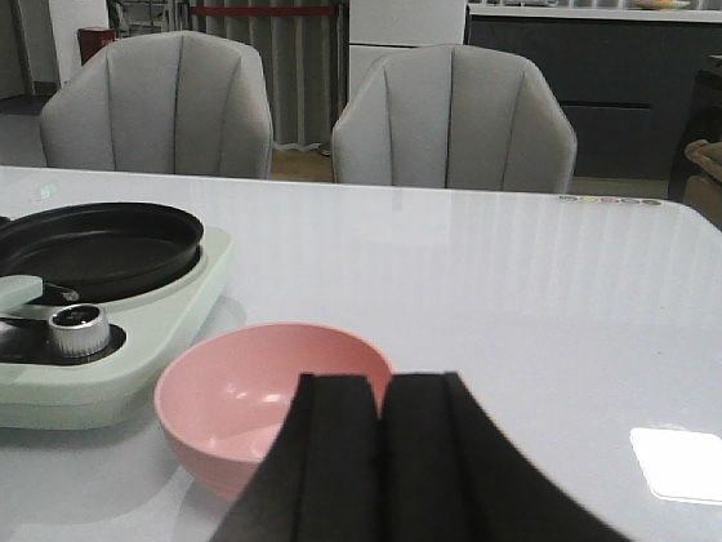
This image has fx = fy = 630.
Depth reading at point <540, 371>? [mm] About 490 millimeters.
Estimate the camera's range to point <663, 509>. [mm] About 363 millimeters.
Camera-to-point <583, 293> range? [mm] About 613 millimeters.
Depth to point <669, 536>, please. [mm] About 346 millimeters.
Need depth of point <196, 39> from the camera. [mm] About 1371 millimeters.
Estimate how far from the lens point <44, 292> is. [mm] About 431 millimeters.
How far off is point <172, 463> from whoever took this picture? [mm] About 386 millimeters.
